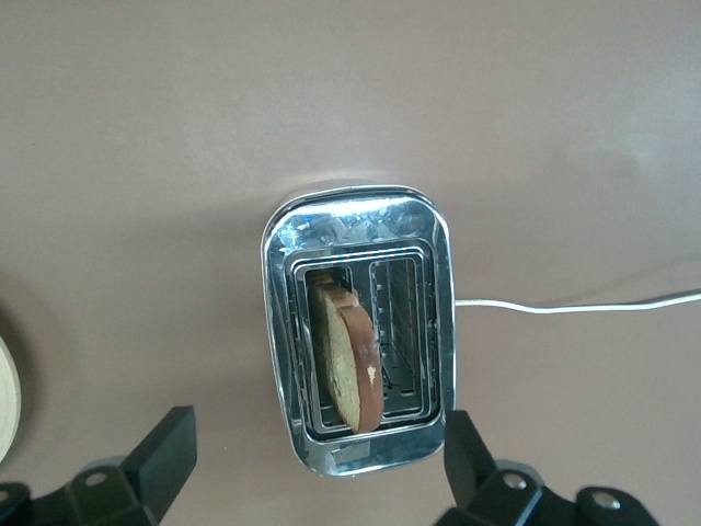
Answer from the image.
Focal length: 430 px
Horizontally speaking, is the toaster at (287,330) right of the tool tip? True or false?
False.

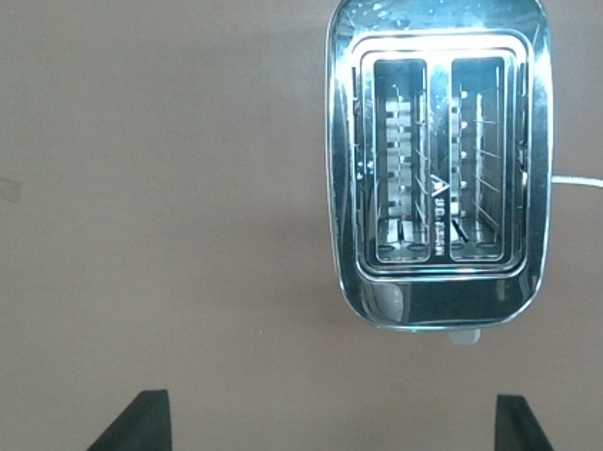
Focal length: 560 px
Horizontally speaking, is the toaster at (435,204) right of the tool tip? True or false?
True.

